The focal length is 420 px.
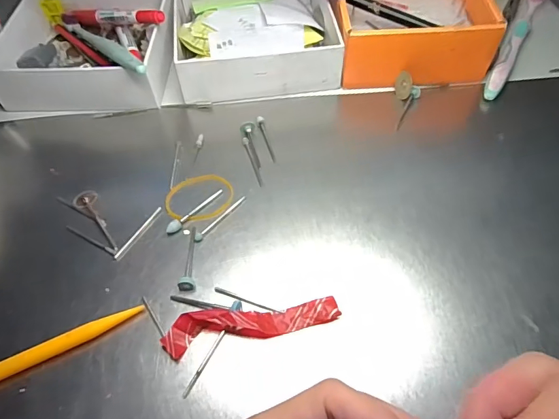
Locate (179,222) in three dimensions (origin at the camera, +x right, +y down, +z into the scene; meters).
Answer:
(-0.065, 0.008, 0.275)

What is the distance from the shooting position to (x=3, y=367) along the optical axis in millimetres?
227

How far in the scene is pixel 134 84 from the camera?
1.073 feet

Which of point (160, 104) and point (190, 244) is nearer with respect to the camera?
point (190, 244)

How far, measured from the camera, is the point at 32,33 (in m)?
0.39

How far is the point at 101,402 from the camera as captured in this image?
0.721ft

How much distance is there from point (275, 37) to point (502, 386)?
0.918 ft

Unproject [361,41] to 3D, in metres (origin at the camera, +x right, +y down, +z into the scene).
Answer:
(0.064, -0.132, 0.332)

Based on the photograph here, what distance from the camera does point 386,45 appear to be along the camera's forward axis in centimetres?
33.2

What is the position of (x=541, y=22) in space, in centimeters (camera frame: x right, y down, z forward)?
(24.5, -17.5, 39.6)

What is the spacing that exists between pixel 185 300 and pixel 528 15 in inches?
15.97

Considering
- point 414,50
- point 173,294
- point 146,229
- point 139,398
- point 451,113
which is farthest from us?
point 451,113

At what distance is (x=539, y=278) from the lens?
0.38 meters

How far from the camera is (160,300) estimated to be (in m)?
0.25

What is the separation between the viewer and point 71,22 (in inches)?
16.06

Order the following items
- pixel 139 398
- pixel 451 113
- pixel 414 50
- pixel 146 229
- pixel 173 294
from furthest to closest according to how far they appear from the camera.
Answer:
pixel 451 113, pixel 414 50, pixel 146 229, pixel 173 294, pixel 139 398

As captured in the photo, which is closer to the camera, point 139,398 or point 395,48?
point 139,398

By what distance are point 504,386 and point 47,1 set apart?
474mm

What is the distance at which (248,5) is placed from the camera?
38.5 centimetres

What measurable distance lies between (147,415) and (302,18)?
0.32 metres

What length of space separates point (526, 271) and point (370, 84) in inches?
8.64

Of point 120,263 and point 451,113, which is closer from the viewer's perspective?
point 120,263
